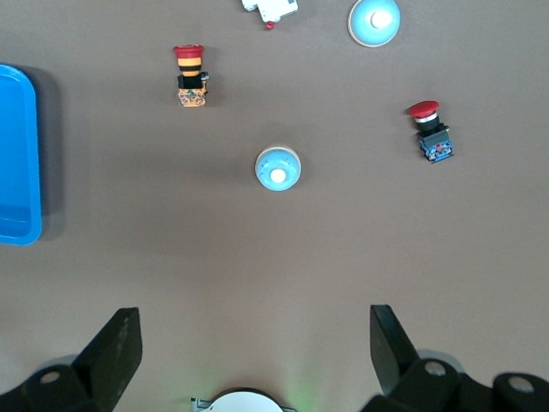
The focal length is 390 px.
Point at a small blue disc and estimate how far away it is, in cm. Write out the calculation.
Location: (373, 18)
Edge pixels: (356, 2), (391, 37)
Span in pixels = √((391 - 356)² + (37 - 2)²) = 49 px
Actual span ≈ 6.0 cm
Depth = focal length × actual span / span in pixels = 390 × 6.0 / 49 = 47.8 cm
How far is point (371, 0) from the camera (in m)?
0.462
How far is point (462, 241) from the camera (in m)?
0.581
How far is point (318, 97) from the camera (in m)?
0.526
